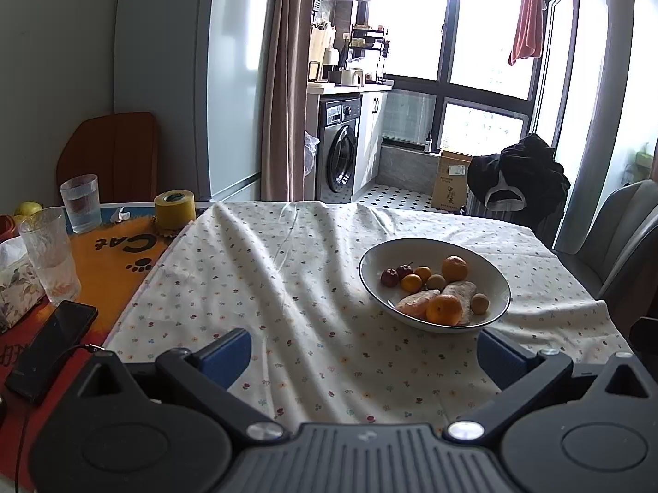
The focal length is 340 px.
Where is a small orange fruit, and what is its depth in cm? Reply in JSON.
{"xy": [455, 269], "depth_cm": 47.8}
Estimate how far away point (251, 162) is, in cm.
126.1
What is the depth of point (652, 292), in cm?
105.4
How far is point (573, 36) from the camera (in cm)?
147.7
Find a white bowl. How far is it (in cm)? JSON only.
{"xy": [416, 252], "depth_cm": 51.8}
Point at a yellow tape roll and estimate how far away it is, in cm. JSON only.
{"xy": [173, 206], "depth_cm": 54.1}
